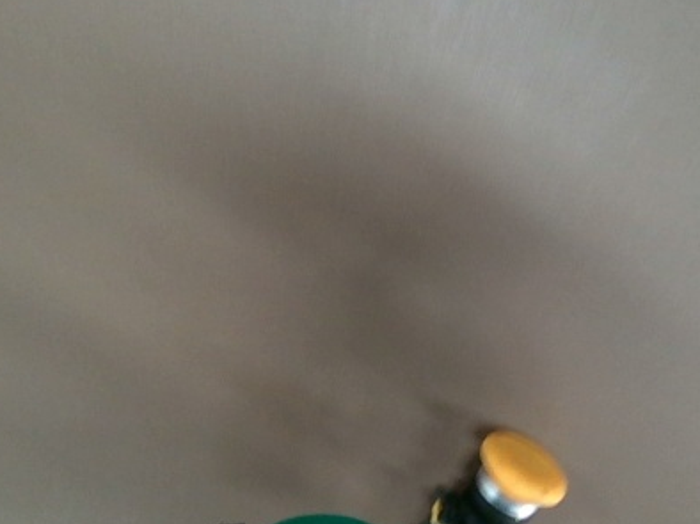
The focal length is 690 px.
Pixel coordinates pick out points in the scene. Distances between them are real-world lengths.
the spot at pixel (391, 354) → the spot at pixel (521, 123) length	0.108 metres
measured depth of the spot at pixel (459, 276)	0.283 metres
camera range to the spot at pixel (521, 123)	0.266 metres
